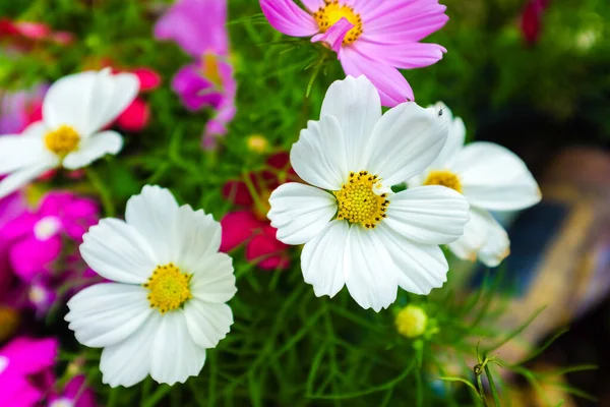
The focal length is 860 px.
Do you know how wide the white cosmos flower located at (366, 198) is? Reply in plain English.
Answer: I'd say 0.068 metres.
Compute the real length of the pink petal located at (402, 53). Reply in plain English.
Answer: around 0.027 metres
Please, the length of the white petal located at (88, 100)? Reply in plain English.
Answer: That's around 0.037 metres.
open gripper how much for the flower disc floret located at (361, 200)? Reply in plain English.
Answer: Just about 0.018 metres.
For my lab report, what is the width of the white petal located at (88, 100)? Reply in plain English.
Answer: Just about 0.022 metres.
